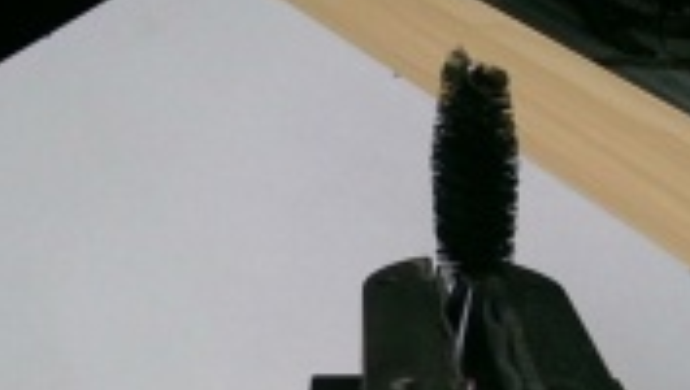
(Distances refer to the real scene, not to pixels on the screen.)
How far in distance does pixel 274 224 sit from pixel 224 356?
7.7 cm

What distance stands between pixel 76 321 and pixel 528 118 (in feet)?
0.865

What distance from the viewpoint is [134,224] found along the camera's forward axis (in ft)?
1.454

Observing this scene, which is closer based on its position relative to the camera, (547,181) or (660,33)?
(547,181)

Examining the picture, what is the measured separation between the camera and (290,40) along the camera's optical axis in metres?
0.518

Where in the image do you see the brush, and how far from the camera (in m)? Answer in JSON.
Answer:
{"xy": [477, 165], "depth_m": 0.100}

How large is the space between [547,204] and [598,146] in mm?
70

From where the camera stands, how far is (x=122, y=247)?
43.4 cm

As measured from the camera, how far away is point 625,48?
4.956 ft

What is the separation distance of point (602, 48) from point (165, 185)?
122.0 cm

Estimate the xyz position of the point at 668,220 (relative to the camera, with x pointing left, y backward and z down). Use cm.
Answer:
(-16.2, -41.9, 1.3)

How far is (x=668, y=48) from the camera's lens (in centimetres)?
149.2

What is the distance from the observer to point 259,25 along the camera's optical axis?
20.97 inches

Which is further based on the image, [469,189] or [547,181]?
[547,181]

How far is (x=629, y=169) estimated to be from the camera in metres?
0.444

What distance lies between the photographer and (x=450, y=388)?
7.7cm

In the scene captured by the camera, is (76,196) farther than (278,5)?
No

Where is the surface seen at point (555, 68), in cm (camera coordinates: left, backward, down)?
(-12.4, -50.2, -7.4)
